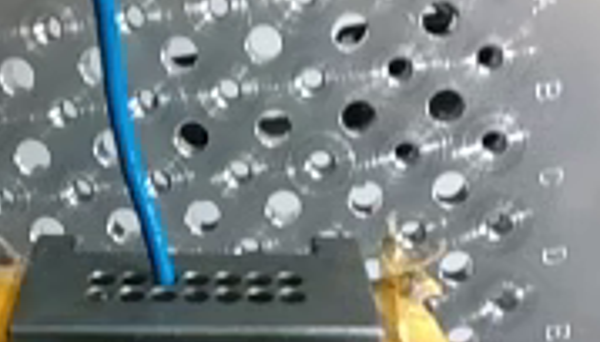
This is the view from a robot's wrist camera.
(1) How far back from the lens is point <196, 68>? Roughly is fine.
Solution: 26 cm
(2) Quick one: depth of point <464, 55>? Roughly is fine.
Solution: 26 cm
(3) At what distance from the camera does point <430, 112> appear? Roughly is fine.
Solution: 27 cm
